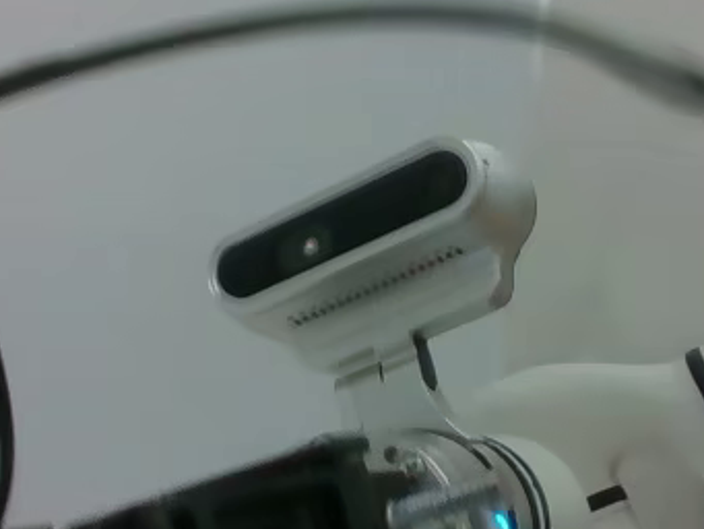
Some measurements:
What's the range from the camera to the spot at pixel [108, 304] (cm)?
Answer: 76.7 cm
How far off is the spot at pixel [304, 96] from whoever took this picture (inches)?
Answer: 30.2 in
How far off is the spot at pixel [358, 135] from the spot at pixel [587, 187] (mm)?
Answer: 1059 mm
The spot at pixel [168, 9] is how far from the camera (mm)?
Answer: 781 mm
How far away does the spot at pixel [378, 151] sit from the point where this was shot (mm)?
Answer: 759 mm
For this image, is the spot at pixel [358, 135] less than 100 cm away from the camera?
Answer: yes
